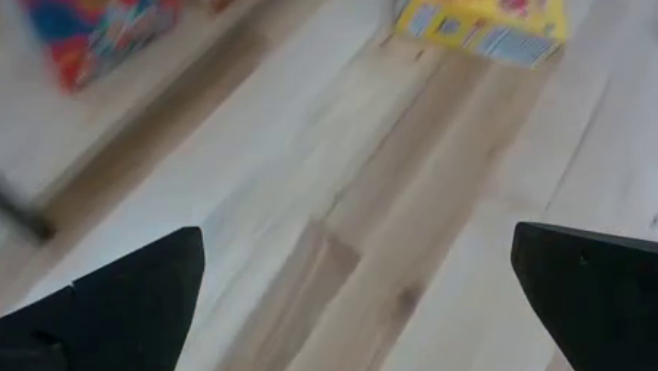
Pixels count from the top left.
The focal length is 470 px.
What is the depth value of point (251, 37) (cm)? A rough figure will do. Looks like 33 centimetres.
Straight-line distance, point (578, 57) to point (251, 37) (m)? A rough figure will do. I get 0.27 metres.
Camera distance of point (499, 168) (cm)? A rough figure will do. 34 centimetres from the camera.
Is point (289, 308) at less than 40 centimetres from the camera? yes
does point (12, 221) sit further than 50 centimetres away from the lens no
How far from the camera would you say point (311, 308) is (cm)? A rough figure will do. Depth: 28 centimetres.
